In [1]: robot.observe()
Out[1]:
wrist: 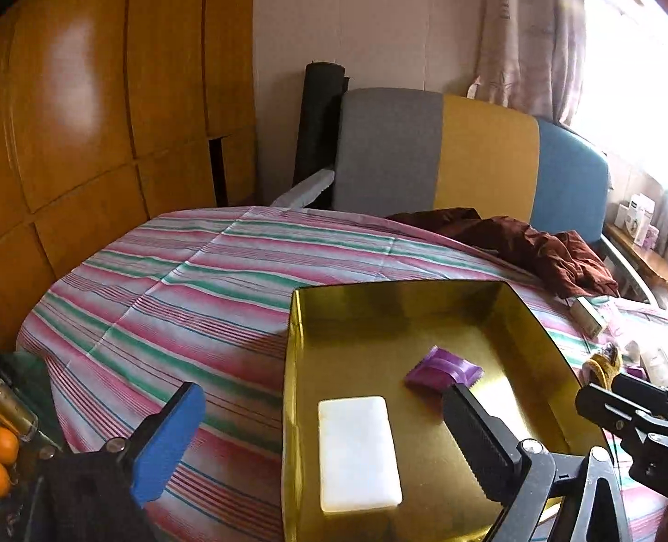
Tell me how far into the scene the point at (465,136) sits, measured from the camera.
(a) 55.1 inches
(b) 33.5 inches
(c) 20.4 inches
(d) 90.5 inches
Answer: (b)
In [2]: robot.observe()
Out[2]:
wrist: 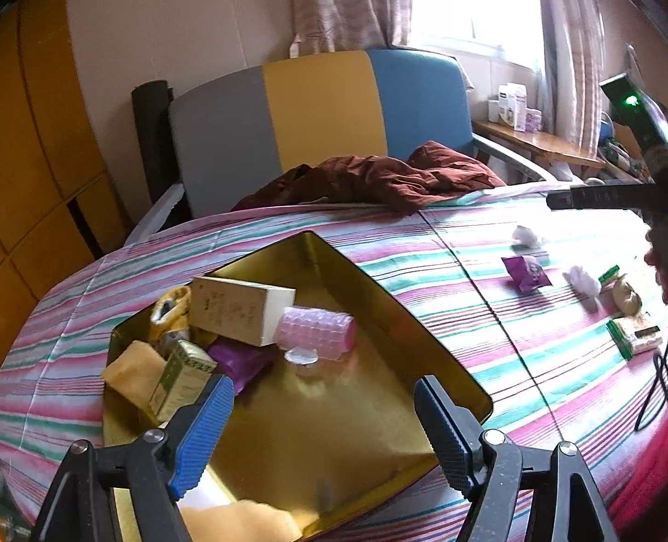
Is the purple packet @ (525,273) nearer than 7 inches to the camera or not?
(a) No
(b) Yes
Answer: (a)
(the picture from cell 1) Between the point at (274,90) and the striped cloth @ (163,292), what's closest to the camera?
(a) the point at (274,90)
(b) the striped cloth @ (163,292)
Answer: (b)
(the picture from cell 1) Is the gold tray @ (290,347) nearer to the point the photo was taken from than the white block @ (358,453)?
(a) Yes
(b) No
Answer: (b)
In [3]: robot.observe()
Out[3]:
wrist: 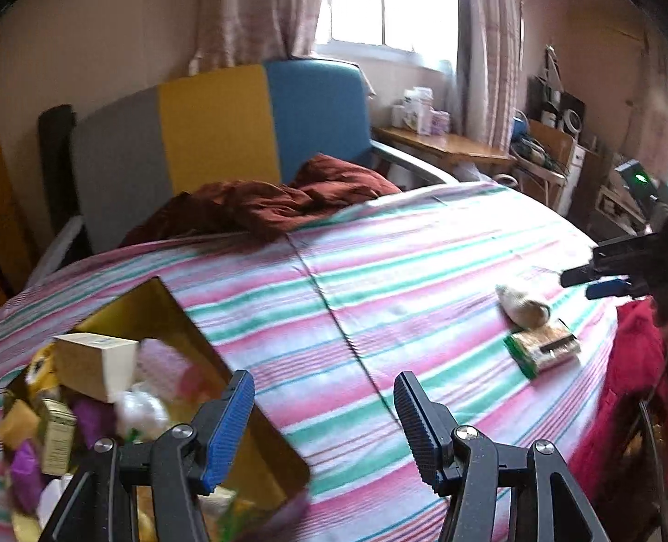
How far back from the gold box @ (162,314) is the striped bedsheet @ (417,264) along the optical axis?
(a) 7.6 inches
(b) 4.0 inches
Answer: (b)
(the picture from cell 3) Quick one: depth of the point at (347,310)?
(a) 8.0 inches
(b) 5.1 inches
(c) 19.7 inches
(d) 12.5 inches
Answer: (d)
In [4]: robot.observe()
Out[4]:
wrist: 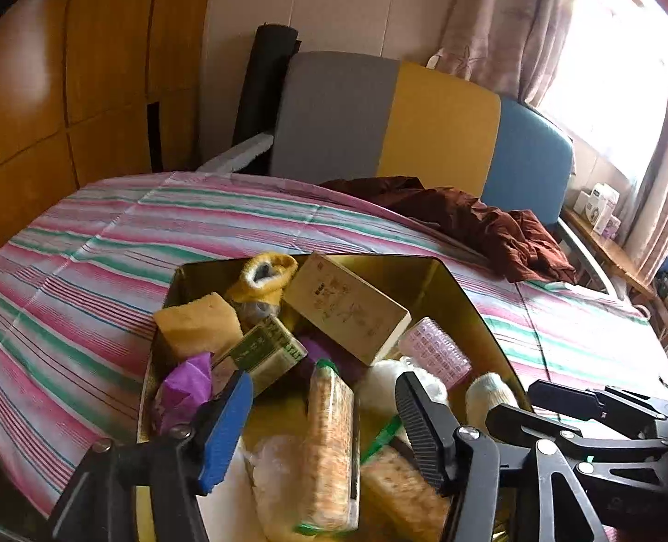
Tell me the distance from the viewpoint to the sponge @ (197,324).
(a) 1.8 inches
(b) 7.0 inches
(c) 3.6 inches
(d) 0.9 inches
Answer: (b)
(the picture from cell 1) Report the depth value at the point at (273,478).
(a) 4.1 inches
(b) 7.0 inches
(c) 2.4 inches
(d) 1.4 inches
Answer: (b)
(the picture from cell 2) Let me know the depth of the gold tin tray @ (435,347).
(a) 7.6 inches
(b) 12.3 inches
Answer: (a)
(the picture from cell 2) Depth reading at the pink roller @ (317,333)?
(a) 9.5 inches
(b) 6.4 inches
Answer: (a)
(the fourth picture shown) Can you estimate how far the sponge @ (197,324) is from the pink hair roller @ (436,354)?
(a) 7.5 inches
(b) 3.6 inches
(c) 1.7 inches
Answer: (a)
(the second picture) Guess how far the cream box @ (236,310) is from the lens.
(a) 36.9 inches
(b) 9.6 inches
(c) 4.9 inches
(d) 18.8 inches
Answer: (b)
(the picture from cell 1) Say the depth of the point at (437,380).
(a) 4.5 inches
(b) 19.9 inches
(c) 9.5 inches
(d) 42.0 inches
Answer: (c)
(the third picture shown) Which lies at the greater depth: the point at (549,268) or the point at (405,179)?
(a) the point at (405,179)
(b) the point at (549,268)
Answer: (a)
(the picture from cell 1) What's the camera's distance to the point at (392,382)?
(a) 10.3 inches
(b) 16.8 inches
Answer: (a)
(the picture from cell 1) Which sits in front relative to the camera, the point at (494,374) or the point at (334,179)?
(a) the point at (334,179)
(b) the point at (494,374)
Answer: (b)
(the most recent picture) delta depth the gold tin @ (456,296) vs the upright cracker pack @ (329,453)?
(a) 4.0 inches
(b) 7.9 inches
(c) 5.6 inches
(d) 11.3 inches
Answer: (c)
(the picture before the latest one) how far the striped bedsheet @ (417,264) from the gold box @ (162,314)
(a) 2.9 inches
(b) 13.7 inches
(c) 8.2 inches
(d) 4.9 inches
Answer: (b)
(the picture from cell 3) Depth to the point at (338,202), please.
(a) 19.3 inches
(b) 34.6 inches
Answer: (a)
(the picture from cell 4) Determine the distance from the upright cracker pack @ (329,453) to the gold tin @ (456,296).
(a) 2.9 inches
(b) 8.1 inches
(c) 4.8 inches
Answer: (b)
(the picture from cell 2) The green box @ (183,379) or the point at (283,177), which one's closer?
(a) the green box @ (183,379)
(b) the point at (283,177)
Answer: (a)
